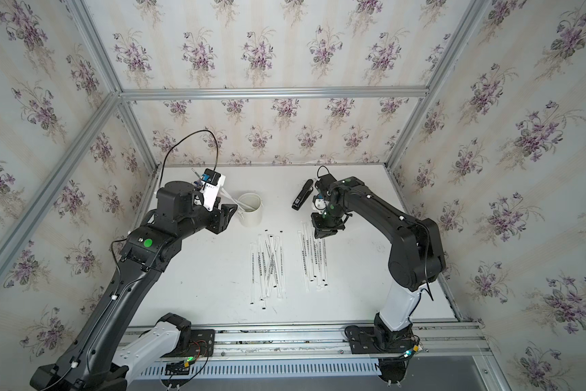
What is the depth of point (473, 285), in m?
0.804
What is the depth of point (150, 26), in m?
0.809
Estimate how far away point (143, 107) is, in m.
1.021
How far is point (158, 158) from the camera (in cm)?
123.1
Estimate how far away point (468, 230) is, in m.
0.829
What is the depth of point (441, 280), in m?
0.924
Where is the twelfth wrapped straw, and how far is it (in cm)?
(258, 235), 98.6 cm
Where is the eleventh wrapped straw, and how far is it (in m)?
(281, 243), 0.957 m
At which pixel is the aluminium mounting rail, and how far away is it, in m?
(449, 343), 0.751 m
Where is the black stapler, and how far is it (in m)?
(305, 192), 1.087 m
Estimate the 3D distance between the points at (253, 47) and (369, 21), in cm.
39.4
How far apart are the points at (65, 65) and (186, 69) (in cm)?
36.2
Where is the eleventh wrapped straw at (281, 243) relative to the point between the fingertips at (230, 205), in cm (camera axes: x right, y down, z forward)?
16.0, 16.5, 27.6
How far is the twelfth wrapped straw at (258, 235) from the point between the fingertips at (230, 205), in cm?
34.4
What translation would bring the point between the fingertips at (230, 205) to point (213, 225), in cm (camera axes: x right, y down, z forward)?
-2.9, 4.2, -8.8
